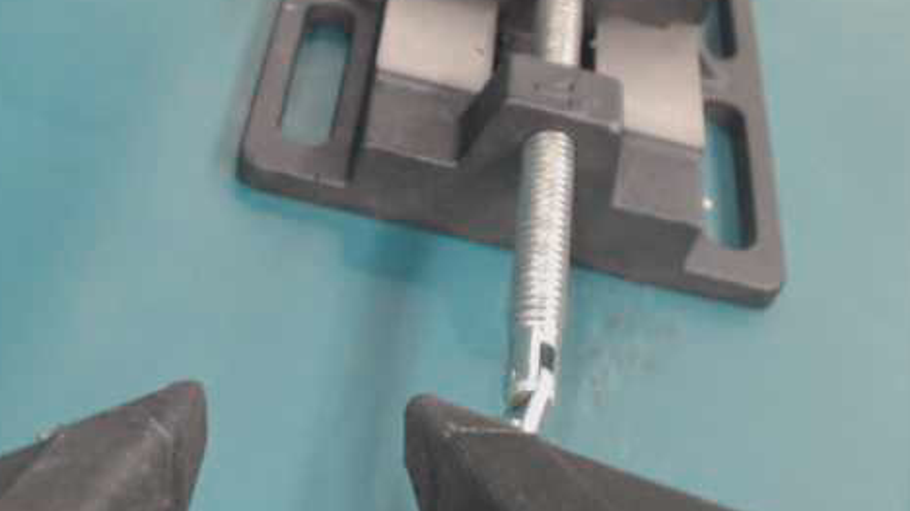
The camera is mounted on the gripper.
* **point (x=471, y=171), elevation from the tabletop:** 2.5 cm
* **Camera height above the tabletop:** 26.4 cm
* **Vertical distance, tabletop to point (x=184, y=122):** 0.0 cm
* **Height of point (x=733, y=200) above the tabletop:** 0.0 cm
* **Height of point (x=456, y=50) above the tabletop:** 2.6 cm
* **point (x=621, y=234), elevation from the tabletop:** 1.5 cm
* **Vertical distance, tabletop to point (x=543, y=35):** 3.9 cm
